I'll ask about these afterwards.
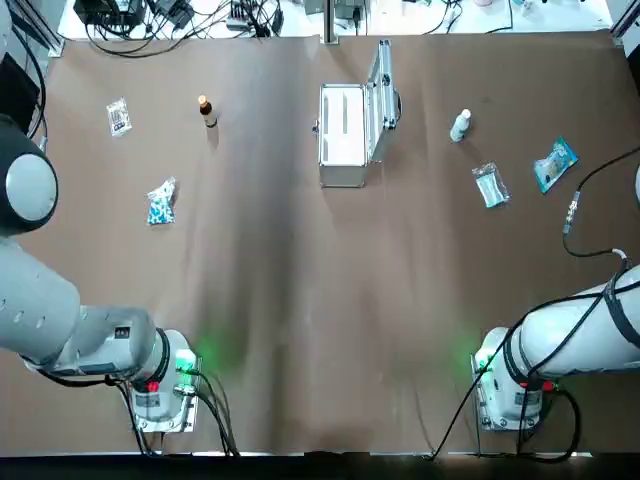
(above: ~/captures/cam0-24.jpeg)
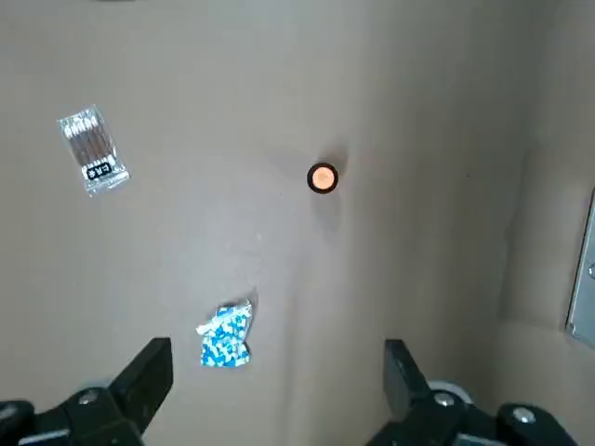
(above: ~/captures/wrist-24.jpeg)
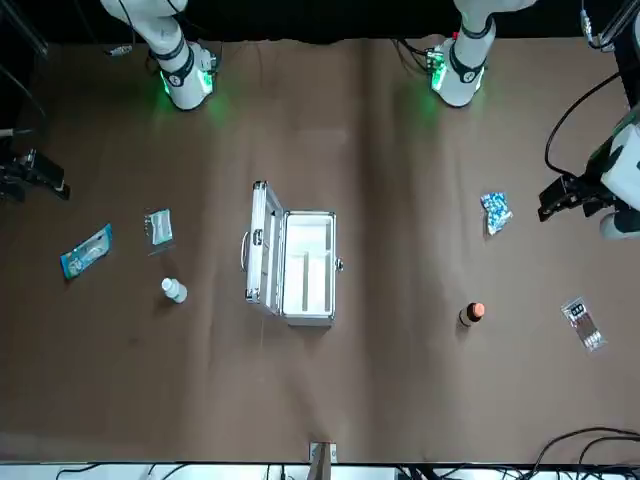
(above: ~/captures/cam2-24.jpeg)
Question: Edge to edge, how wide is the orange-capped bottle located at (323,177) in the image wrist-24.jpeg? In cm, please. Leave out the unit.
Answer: 4.4

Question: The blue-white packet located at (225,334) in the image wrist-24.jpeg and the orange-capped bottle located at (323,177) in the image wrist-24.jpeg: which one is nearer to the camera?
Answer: orange-capped bottle

